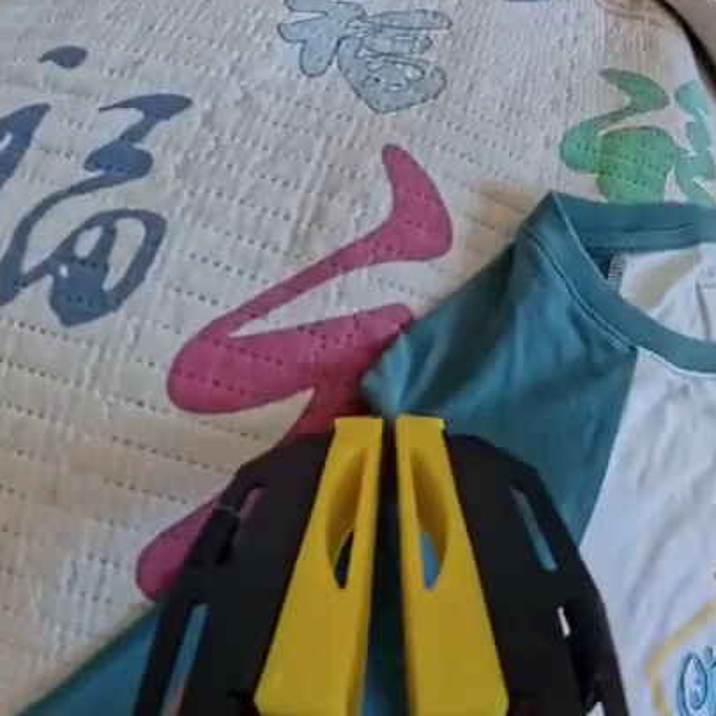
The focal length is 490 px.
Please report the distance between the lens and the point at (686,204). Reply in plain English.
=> Relative to the camera, the point at (686,204) sits at a depth of 20.7 cm.
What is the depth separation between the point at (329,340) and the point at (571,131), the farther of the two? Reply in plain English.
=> From the camera, the point at (571,131) is more distant than the point at (329,340) by 4.4 cm.
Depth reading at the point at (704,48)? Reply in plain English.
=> In this image, the depth of the point at (704,48) is roughly 25.8 cm.
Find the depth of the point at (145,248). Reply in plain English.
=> The depth of the point at (145,248) is 15.6 cm.
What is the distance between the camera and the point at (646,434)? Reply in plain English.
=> Measured from the camera, the point at (646,434) is 18.4 cm away.
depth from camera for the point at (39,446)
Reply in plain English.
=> The point at (39,446) has a depth from the camera of 13.7 cm.
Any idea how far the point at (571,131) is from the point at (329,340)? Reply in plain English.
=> Between the point at (571,131) and the point at (329,340), the distance is 15.6 cm.
